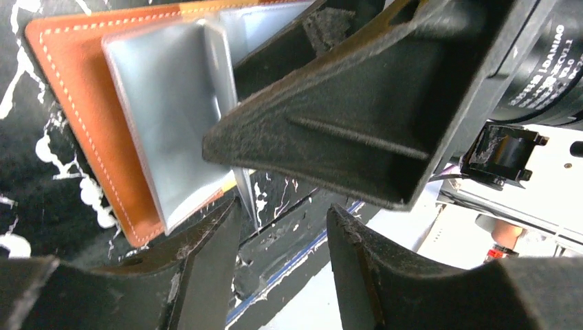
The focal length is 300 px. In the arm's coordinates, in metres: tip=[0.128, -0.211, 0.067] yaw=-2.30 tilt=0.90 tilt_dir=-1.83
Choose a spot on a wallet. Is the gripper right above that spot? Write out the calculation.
Wallet: pixel (63, 38)
Where the gripper would land: (227, 174)
Gap right in the picture ≈ -0.057 m
Gap up in the picture ≈ 0.078 m
Picture right, in the arm's axes = (cos(yaw), sin(yaw)) = (cos(-2.30), sin(-2.30)) = (-0.666, -0.746)
Picture up, in the arm's axes = (-sin(yaw), cos(yaw)) = (0.746, -0.666)
Move = gap right · picture right + gap up · picture up = -0.057 · (-0.666, -0.746) + 0.078 · (0.746, -0.666) = (0.096, -0.009) m
Target = tip + move = (0.128, -0.211) + (0.096, -0.009) = (0.224, -0.220) m
Length of the move = √(0.096² + (-0.009)²) = 0.096 m
Lined up (within 0.02 m)? 0.096 ≥ 0.02, so no
